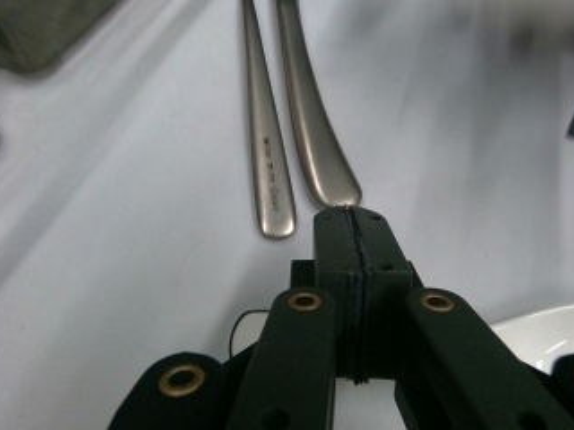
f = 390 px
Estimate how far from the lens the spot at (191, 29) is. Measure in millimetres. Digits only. 170
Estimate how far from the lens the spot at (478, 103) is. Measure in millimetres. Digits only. 167
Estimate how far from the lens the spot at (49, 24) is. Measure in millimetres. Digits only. 140
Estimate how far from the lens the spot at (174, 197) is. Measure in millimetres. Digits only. 131
